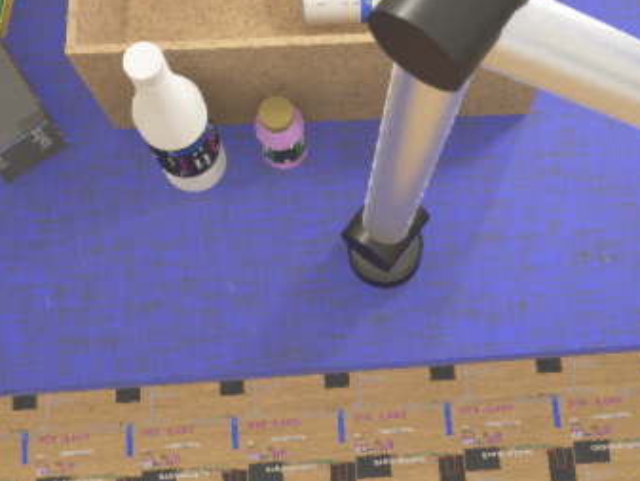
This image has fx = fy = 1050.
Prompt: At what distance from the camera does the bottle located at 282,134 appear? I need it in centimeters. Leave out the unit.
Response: 93.1

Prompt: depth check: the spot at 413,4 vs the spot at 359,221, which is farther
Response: spot at 359,221

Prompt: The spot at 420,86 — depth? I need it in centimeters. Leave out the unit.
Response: 51.0

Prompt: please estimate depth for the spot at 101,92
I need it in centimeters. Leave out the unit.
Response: 93.7

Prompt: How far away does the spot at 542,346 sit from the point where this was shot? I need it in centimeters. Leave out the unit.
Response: 94.5

